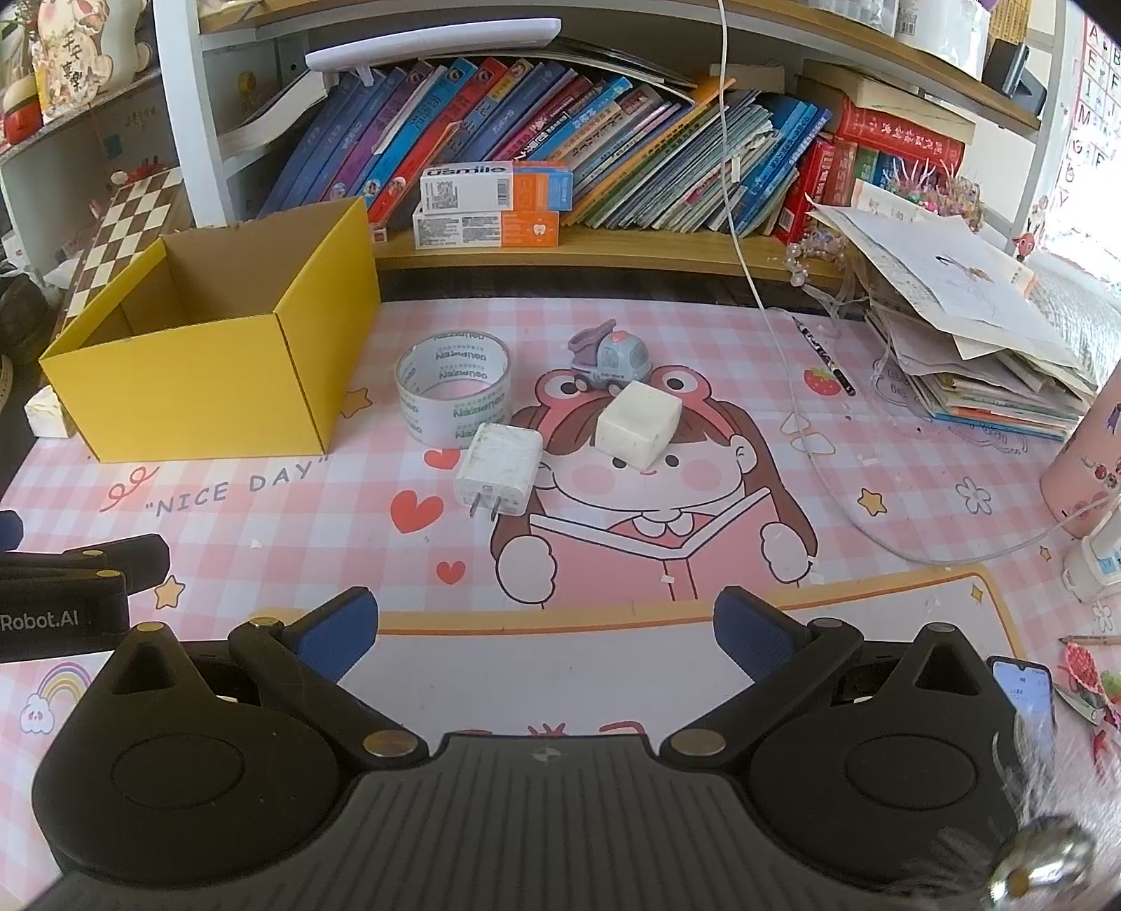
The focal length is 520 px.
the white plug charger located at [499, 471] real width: 4.7 centimeters
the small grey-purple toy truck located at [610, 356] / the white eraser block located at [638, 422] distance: 6.1 centimeters
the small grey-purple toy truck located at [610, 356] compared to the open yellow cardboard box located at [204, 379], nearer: the open yellow cardboard box
